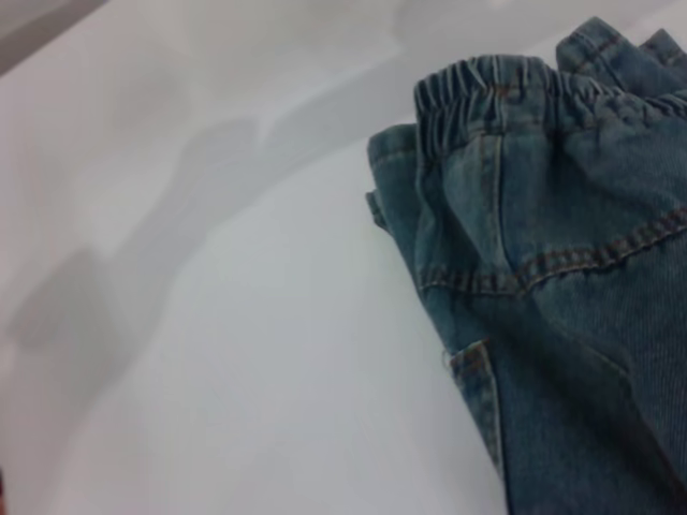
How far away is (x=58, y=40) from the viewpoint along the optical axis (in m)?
0.640

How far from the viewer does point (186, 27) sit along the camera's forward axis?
562mm

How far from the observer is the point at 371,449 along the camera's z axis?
0.955ft

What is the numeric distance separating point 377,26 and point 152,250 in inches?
8.73

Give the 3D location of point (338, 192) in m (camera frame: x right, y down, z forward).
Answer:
(-0.007, -0.040, 0.388)

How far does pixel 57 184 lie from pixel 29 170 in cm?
4.5

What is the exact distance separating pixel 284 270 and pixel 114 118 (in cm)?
24.9

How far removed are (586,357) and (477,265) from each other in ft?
0.213

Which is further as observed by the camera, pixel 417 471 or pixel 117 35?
pixel 117 35

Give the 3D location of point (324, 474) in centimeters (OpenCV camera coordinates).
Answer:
(-1.2, 9.7, 29.3)

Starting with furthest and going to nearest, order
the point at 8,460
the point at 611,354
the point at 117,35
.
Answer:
the point at 117,35 > the point at 8,460 > the point at 611,354

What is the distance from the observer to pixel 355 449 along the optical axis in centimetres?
29.4

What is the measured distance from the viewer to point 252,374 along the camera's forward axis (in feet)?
1.106

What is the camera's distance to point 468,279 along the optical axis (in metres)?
0.305

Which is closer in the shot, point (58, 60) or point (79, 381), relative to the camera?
point (79, 381)

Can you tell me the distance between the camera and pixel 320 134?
0.424 m

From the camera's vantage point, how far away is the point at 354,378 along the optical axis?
31.4 centimetres

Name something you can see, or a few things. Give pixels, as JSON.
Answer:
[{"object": "gathered waistband", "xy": [505, 91]}]
